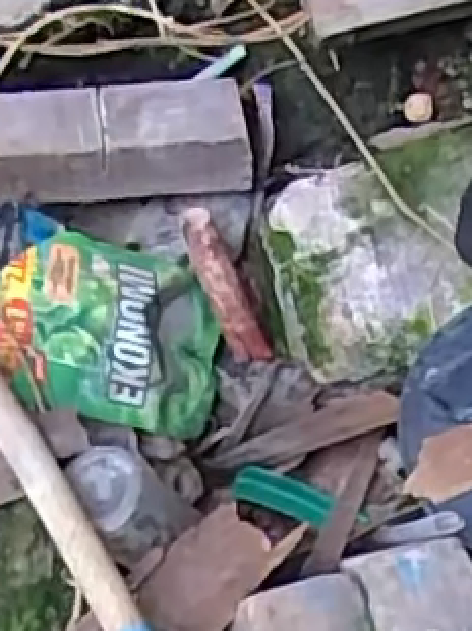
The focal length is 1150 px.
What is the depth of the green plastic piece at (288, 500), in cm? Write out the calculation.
Edge pixels: (234, 478), (329, 512)
True size ≈ 6.2 cm
Size in the image = √((329 − 234)² + (512 − 478)²) = 101 px
Depth = focal length × true size / size in the image = 1150 × 6.2 / 101 = 70.6 cm
